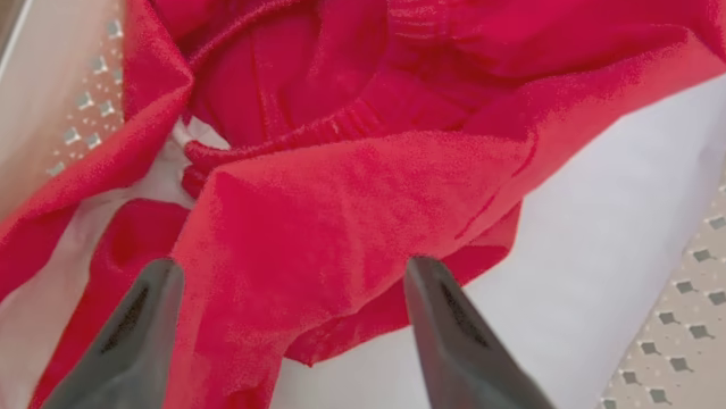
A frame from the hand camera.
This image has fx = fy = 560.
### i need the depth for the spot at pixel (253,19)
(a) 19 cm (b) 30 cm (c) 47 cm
(a)

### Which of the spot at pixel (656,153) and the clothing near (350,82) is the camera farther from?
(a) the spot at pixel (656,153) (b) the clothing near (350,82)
(a)

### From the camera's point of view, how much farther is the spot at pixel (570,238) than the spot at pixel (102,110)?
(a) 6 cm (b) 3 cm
(b)

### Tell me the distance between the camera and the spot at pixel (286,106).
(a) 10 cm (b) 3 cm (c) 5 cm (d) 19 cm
(d)

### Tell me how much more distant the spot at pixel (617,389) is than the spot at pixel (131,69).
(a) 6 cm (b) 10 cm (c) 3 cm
(c)

